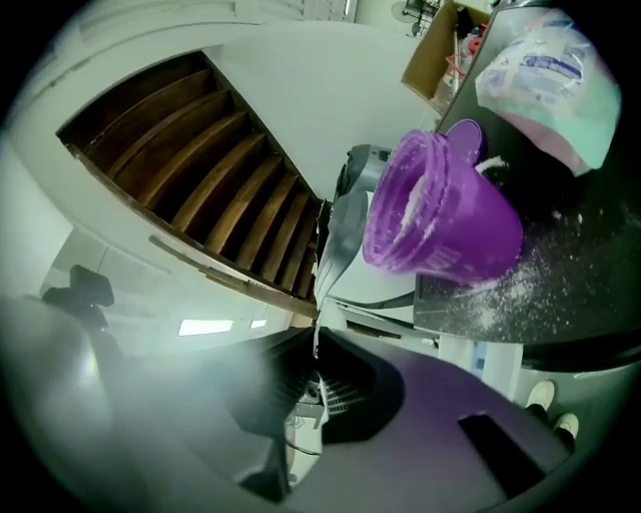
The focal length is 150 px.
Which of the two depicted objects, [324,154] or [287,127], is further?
[324,154]

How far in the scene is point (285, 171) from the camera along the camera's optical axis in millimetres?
1560

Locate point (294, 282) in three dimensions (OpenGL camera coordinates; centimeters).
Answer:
(-31.2, -33.7, -175.6)

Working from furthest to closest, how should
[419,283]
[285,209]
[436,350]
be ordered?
[285,209]
[436,350]
[419,283]

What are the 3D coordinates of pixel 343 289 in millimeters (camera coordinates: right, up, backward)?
(85, -139, -578)

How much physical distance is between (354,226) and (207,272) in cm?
142.5

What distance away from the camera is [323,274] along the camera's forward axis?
0.621 meters

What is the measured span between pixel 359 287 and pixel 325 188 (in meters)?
1.500

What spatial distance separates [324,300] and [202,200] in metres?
0.970

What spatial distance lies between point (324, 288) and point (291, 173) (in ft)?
4.696

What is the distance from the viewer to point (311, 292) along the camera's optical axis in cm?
184.0

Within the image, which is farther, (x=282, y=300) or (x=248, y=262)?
(x=282, y=300)

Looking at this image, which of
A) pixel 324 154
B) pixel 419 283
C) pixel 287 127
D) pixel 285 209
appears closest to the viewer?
pixel 419 283

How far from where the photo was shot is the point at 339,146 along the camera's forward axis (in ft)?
4.095

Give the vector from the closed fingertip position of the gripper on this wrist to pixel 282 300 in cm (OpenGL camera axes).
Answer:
(-39.2, -43.1, -140.4)

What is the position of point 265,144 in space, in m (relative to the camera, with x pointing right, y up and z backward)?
(-0.540, 1.064, -1.241)

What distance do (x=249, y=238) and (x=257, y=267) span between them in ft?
0.920

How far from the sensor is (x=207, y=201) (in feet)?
2.786

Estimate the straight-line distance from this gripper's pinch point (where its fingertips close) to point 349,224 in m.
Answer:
0.466

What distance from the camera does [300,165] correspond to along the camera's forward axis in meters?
1.498

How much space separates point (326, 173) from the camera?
1544mm

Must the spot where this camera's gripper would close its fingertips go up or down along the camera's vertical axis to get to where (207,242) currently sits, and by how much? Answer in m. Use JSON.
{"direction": "up", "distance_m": 0.129}

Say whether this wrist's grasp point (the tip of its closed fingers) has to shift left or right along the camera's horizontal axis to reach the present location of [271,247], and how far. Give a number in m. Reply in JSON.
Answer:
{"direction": "left", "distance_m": 0.485}

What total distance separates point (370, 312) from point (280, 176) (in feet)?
5.007

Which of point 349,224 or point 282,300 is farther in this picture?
point 282,300

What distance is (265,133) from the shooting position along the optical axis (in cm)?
116.3

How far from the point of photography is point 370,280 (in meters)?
0.518
